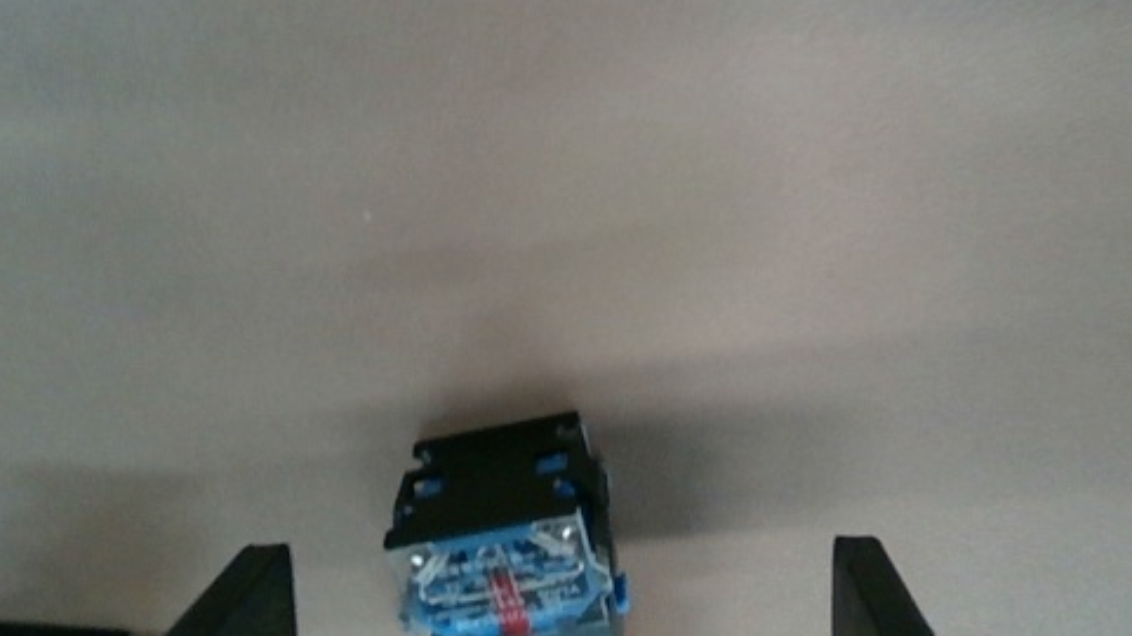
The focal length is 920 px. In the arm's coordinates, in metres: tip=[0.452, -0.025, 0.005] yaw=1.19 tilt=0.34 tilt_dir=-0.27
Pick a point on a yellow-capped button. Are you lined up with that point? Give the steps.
Yellow-capped button: at (507, 573)
Going straight down, the gripper lands at: (569, 560)
Gap right in the picture ≈ -0.011 m
Gap up in the picture ≈ 0.008 m
Picture right, in the arm's axes = (cos(yaw), sin(yaw)) = (cos(1.19), sin(1.19)) = (0.372, 0.928)
Picture up, in the arm's axes = (-sin(yaw), cos(yaw)) = (-0.928, 0.372)
Move = gap right * picture right + gap up * picture up = -0.011 * (0.372, 0.928) + 0.008 * (-0.928, 0.372) = (-0.012, -0.007) m
Target = tip + move = (0.452, -0.025) + (-0.012, -0.007) = (0.440, -0.032) m
Distance to move = sqrt((-0.012)^2 + (-0.007)^2) = 0.014 m
Lined up (within 0.02 m)? 0.014 < 0.02, so yes
